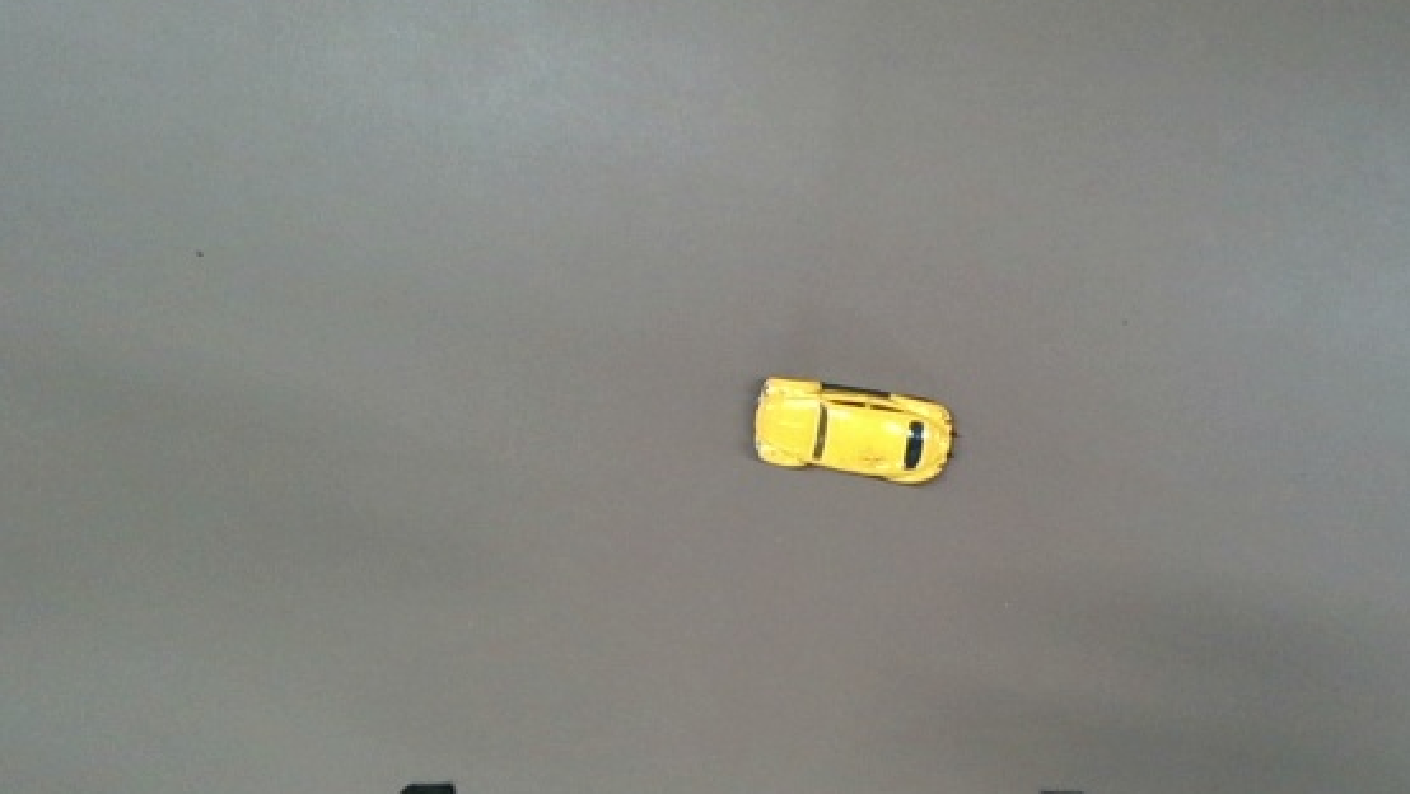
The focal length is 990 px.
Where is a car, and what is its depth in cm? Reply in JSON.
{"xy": [851, 431], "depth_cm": 51.4}
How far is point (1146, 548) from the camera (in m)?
0.55
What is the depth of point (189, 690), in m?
0.61
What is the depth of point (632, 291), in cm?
54.4
